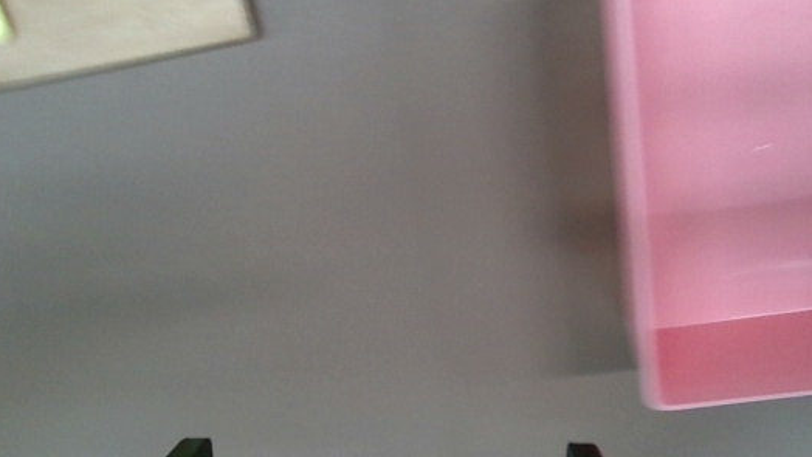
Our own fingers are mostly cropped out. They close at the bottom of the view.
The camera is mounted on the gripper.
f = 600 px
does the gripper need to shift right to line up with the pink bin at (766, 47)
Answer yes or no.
yes
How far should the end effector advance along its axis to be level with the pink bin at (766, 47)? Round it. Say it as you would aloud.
twenty-nine centimetres
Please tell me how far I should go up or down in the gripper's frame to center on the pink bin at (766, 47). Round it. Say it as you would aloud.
up seventeen centimetres
